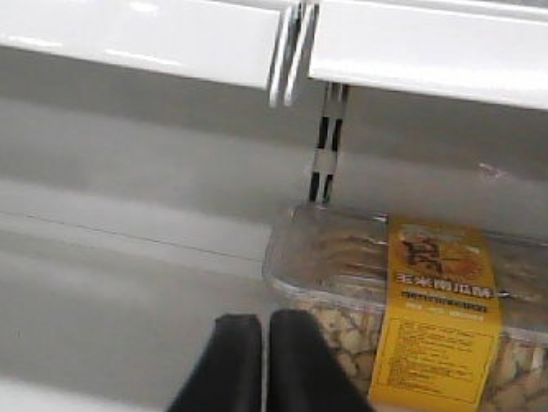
### Which has the larger depth value, the point @ x=443, y=313 or the surface at x=61, y=40?
The point @ x=443, y=313.

### How far does the camera sit from the surface at x=66, y=350, in cm?
~59.5 cm.

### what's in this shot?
A clear plastic container of small tan food pieces with a yellow label sits on a mostly empty white shelf, with dark gripper fingers at the bottom edge.

### If I'm looking through this camera, how far away is the surface at x=155, y=121, in cm?
~68.9 cm.

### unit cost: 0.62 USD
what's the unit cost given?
0.62 USD

### What's the range from the camera to the surface at x=394, y=157, in cm?
~66.6 cm.

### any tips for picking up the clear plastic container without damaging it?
grip gently, keep it level

